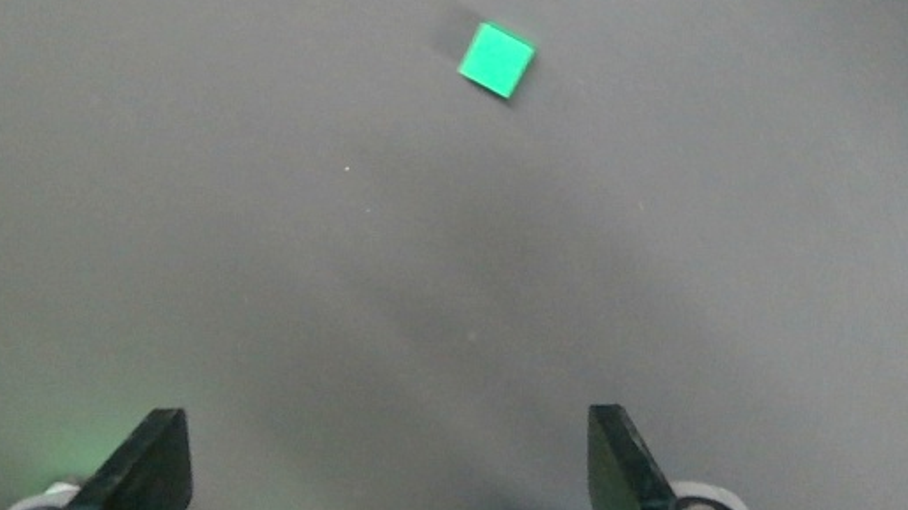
<question>Please say distance from gripper finger tip until the green cube. I need it in cm. Tell me briefly.</question>
<answer>Roughly 31 centimetres.</answer>
